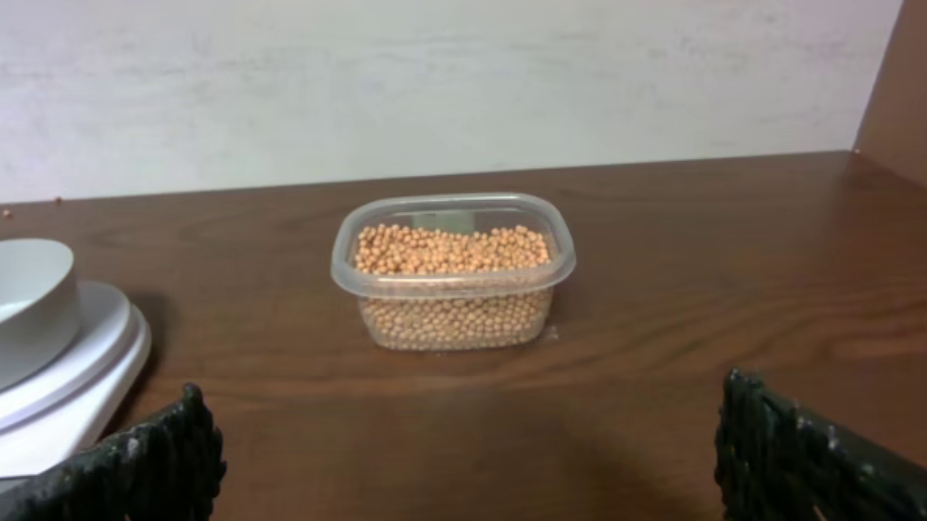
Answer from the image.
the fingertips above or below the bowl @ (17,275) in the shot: below
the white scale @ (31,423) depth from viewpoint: 28.0 cm
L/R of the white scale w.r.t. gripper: left
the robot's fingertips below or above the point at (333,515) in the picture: above
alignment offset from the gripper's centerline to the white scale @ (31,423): left: 23.7 cm, then down: 13.1 cm
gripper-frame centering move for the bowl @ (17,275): left: 29.5 cm, then down: 8.1 cm
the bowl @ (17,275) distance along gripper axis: 22.6 cm
